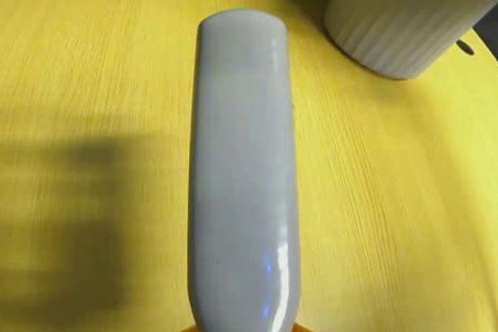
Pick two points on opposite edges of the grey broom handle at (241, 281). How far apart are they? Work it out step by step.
Real size ≈ 3.0 cm
Edge pixels: (189, 281), (299, 281)
Apparent size = 299 − 189 = 110 px
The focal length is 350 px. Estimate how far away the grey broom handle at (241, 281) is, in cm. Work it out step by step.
Distance from the camera = focal length × real size ÷ apparent size = 350 × 3.0 ÷ 110 = 9.5 cm
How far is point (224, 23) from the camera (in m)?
0.114
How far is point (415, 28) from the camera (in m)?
0.280
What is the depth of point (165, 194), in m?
0.229
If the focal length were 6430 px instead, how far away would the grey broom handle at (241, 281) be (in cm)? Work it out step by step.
Distance from the camera = focal length × real size ÷ apparent size = 6430 × 3.0 ÷ 110 = 175.4 cm
